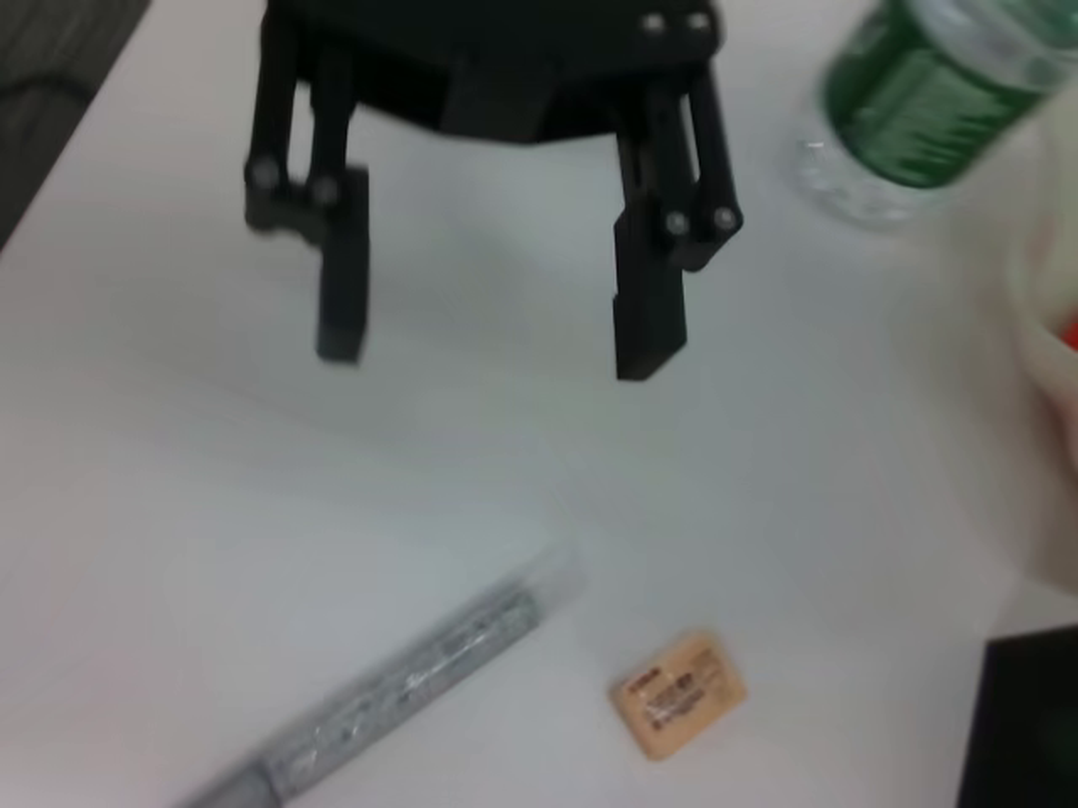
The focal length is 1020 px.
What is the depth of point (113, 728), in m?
0.249
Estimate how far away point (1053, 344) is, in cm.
30.0
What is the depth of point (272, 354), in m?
0.292
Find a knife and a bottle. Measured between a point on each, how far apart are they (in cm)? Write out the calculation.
Knife: pixel (396, 682), depth ≈ 26.1 cm
Bottle: pixel (927, 101), depth ≈ 29.9 cm
Gap in the image plane ≈ 21.8 cm
Depth gap = 29.9 − 26.1 = 3.8 cm
Total distance = √(gap in the image plane² + depth gap²) = √(21.8² + 3.8²) = 22.1 cm
